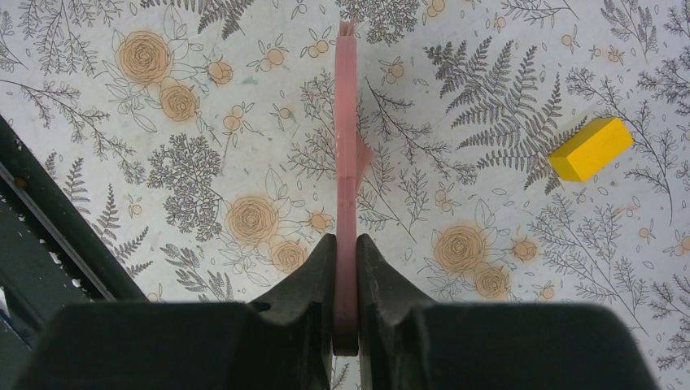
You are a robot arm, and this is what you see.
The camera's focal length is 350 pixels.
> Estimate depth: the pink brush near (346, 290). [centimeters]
Approx. 11.6 centimeters.
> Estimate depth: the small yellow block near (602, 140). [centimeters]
Approx. 26.4 centimeters.
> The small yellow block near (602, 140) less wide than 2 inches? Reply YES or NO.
YES.
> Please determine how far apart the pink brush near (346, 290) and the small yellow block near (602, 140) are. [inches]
Approx. 10.0 inches.
